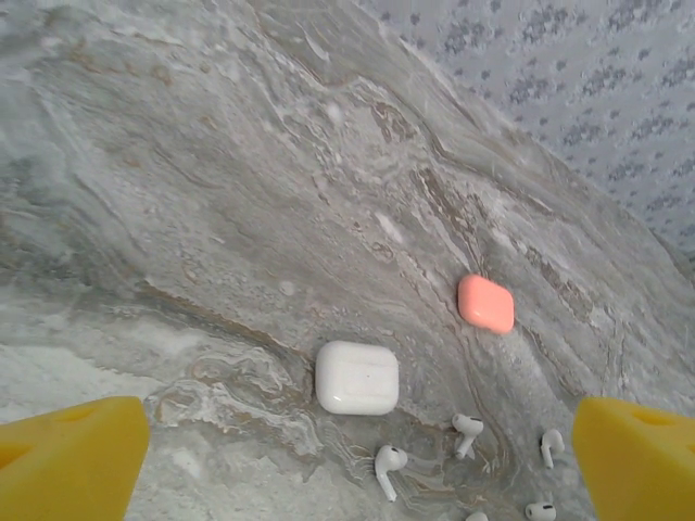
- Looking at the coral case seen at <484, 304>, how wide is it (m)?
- 0.058 m
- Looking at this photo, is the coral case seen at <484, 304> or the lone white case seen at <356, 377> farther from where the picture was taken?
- The coral case
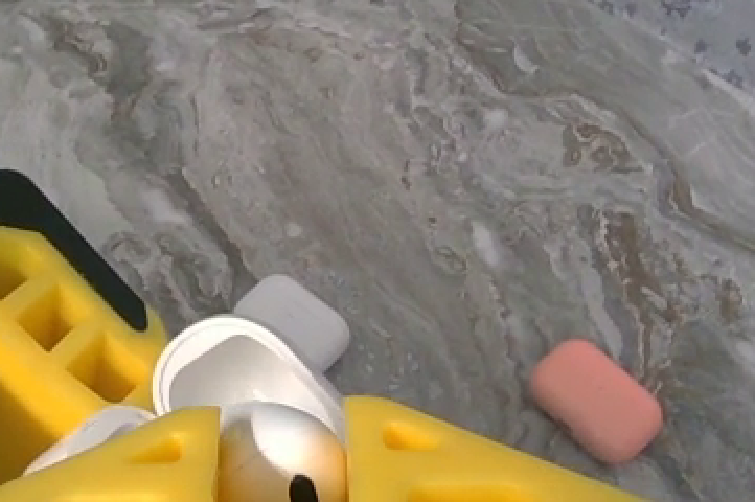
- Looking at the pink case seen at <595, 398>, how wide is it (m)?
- 0.041 m
